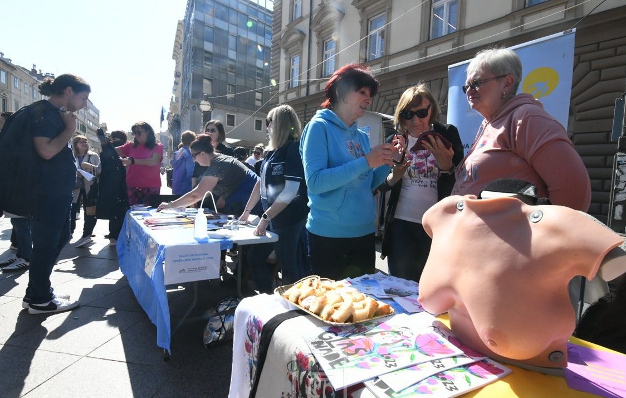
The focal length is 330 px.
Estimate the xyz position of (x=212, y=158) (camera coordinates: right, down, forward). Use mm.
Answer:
(-963, -389, 3187)

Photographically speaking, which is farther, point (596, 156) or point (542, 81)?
point (596, 156)

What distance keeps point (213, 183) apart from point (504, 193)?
2.70 m

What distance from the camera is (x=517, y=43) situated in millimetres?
7267

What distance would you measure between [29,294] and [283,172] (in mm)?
2251

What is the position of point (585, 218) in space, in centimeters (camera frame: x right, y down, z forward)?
(49, 3, 58)

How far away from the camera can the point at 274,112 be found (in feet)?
8.07

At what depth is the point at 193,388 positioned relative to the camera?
183cm

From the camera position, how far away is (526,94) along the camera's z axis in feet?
4.02

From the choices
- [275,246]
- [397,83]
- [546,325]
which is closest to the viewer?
[546,325]

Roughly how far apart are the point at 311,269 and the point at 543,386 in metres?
1.21

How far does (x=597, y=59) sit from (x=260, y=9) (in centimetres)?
3578

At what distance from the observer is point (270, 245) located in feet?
8.79

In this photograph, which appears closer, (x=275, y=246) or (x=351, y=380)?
(x=351, y=380)

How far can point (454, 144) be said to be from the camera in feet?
5.93

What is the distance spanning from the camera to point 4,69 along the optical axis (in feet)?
129

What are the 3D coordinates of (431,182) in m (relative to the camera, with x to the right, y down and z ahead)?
(0.64, -0.09, 1.78)

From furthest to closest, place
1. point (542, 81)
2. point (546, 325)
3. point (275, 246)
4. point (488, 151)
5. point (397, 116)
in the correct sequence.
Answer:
1. point (542, 81)
2. point (275, 246)
3. point (397, 116)
4. point (488, 151)
5. point (546, 325)

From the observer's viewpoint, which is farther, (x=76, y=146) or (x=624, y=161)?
(x=76, y=146)

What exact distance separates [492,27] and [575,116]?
9.57 ft

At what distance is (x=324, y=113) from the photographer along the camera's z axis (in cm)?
169

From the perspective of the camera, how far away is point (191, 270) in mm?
1992

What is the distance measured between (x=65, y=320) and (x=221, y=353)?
1.37 m
